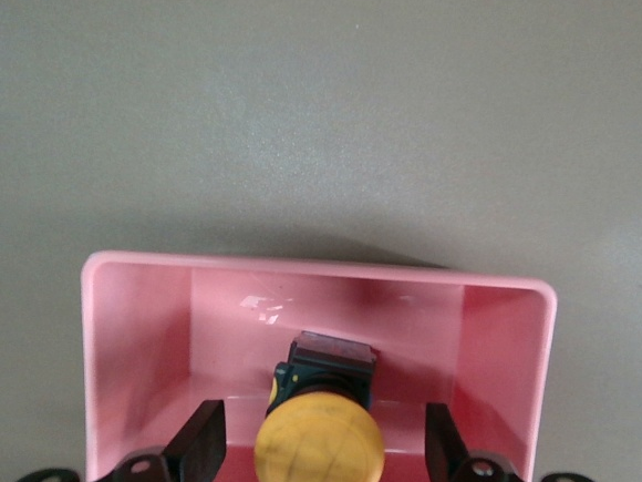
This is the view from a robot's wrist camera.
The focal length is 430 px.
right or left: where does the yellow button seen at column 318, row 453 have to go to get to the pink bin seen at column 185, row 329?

left

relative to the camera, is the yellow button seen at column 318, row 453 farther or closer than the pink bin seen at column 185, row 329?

closer

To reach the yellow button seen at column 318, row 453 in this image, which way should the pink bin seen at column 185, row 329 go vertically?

down

